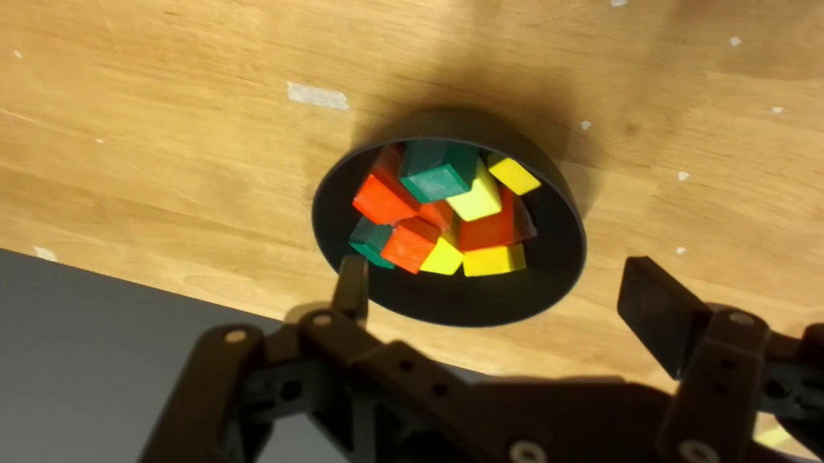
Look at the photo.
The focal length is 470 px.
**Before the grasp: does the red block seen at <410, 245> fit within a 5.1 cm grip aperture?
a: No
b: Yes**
b: Yes

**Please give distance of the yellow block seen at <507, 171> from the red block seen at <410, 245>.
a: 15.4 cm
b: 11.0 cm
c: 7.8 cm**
c: 7.8 cm

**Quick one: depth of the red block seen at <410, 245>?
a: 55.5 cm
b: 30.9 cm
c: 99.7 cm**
b: 30.9 cm

